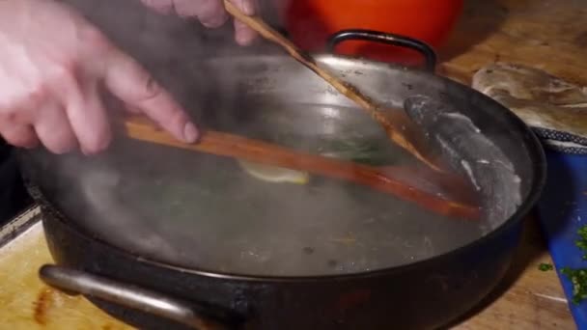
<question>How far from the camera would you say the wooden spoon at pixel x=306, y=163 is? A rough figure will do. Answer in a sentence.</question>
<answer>The wooden spoon at pixel x=306, y=163 has a depth from the camera of 0.92 metres.</answer>
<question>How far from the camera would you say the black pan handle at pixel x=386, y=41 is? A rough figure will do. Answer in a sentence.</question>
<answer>The black pan handle at pixel x=386, y=41 has a depth from the camera of 1.07 metres.</answer>
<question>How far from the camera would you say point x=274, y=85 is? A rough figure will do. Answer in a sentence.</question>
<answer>Point x=274, y=85 has a depth from the camera of 1.07 metres.</answer>
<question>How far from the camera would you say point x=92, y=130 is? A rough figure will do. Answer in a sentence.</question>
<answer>Point x=92, y=130 has a depth from the camera of 0.82 metres.</answer>
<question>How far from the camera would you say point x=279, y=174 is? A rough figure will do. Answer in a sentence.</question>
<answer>Point x=279, y=174 has a depth from the camera of 0.94 metres.</answer>
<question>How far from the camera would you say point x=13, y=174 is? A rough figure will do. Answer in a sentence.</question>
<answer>Point x=13, y=174 has a depth from the camera of 1.03 metres.</answer>
